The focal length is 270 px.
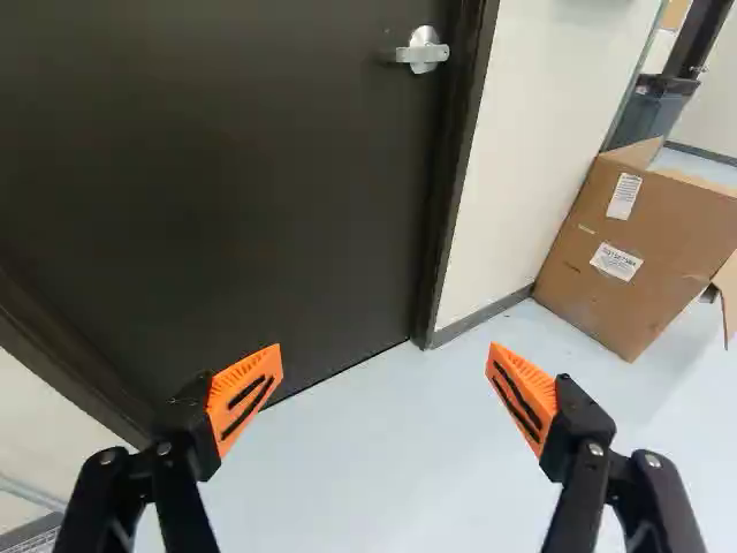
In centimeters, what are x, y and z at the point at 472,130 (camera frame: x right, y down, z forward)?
(22.1, -36.9, 64.2)

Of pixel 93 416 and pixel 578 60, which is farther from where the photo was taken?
pixel 578 60

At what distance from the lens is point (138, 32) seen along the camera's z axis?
0.370m

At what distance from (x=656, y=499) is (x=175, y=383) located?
93.3 cm

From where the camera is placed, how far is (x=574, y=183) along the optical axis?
3.423 ft

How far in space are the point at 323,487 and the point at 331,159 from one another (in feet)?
2.825

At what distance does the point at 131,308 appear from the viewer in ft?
1.944

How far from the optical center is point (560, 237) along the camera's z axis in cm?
119.4

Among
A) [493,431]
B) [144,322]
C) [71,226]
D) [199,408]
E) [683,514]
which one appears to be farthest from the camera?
[493,431]

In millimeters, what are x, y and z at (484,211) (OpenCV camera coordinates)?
(334, -241, 866)

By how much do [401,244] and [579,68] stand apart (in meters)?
0.674

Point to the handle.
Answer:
[423, 52]

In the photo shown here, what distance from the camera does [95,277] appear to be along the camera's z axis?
0.513 metres

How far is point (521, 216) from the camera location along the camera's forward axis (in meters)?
0.986

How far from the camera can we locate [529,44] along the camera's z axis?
0.603 m

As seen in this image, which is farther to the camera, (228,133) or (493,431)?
(493,431)

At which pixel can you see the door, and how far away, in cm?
[229, 173], 53.9 cm

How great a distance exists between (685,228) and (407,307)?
36.67 inches

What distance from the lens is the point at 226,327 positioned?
2.393 ft
